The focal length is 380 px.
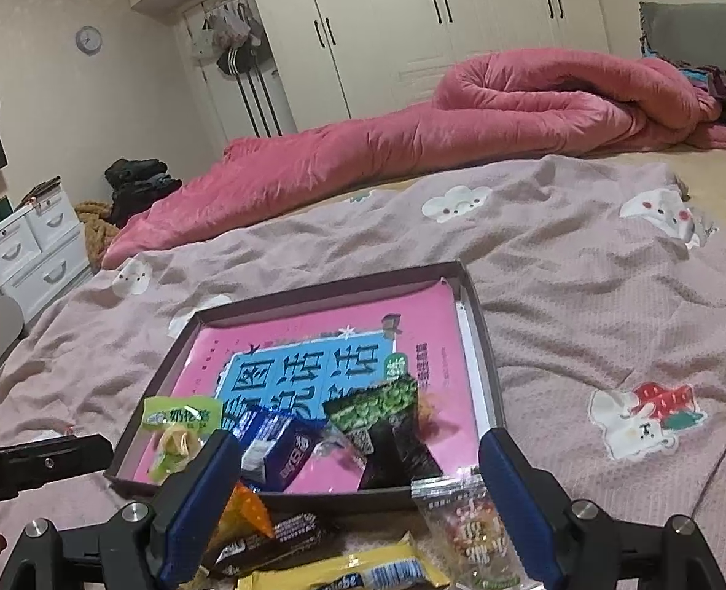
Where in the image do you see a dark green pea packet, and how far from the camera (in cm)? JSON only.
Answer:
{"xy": [382, 416], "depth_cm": 18.8}

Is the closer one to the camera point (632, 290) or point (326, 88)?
point (632, 290)

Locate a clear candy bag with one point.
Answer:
(475,536)

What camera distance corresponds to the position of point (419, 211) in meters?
0.510

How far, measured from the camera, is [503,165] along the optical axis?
0.512 metres

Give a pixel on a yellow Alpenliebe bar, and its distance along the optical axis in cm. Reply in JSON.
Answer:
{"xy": [336, 582], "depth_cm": 14.6}

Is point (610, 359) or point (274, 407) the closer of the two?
point (610, 359)

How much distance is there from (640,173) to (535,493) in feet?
1.892

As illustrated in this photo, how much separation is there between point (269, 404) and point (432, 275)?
0.193m

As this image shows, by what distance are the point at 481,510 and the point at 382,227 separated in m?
0.382

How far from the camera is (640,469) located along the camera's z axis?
156 millimetres

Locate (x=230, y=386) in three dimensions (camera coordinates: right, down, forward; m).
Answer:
(-0.125, 0.084, 0.331)

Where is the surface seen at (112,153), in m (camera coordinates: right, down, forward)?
(-1.627, -0.977, 1.959)

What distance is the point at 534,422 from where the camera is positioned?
0.722 ft

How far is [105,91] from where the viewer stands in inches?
72.28

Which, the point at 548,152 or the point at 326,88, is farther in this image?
the point at 326,88

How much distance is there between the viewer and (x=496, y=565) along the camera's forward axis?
0.134m

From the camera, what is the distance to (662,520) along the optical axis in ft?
0.413

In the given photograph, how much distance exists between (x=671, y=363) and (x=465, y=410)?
16.8 cm

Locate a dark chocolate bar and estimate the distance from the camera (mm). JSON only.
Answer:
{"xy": [269, 542], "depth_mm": 172}

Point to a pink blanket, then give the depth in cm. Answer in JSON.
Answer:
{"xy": [613, 334], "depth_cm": 25.3}

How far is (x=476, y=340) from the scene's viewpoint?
28.7 centimetres
